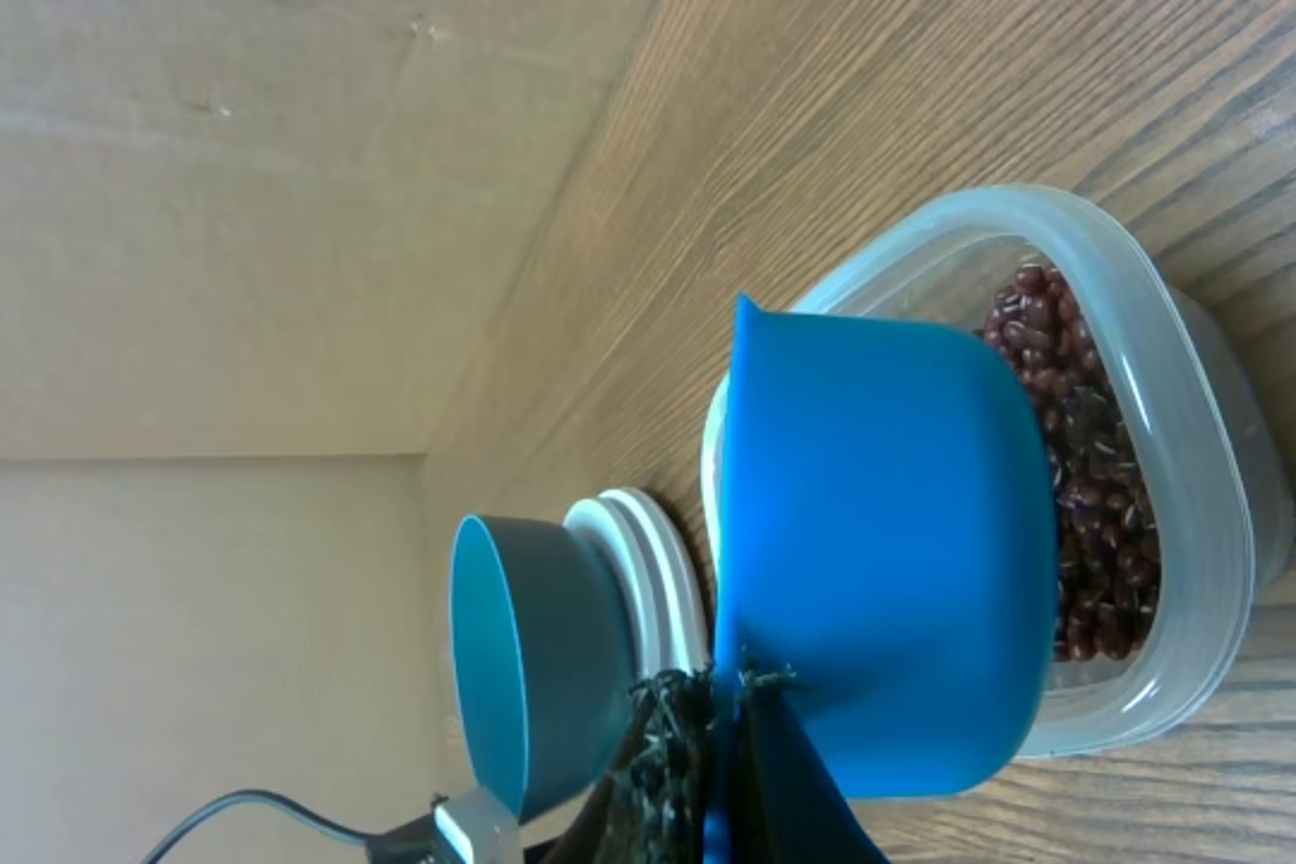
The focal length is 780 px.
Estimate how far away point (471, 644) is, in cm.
49.0
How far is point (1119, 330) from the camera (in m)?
0.131
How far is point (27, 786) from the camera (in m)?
0.901
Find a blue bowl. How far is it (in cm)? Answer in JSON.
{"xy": [536, 603], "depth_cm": 37.0}
